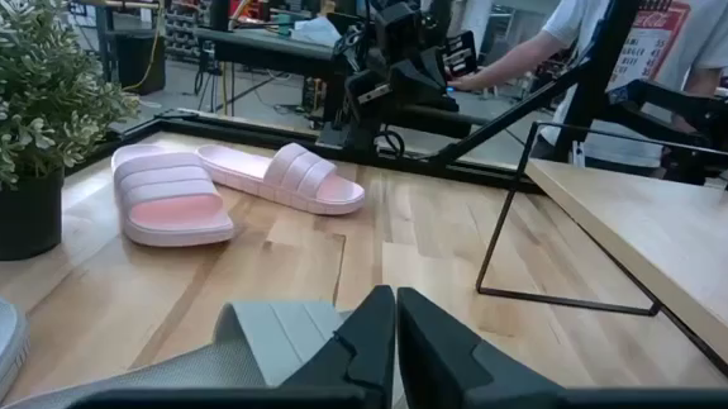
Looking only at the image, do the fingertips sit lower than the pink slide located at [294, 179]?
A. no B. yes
B.
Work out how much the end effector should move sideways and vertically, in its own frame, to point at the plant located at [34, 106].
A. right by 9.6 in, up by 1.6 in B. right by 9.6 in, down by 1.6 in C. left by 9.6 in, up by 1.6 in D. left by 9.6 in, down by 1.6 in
C.
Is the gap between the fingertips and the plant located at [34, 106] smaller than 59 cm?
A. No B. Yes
B.
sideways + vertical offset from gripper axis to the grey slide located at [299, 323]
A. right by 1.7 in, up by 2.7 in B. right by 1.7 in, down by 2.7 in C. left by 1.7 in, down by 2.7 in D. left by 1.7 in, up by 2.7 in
C.
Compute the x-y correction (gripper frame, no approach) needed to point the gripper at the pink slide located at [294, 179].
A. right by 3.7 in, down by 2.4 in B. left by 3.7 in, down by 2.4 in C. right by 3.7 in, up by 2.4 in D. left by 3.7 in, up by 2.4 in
B.
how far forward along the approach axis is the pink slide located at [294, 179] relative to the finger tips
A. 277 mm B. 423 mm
B.
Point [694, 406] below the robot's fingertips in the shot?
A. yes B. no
A.
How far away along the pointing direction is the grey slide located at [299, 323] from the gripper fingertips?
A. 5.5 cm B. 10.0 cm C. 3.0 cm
B.
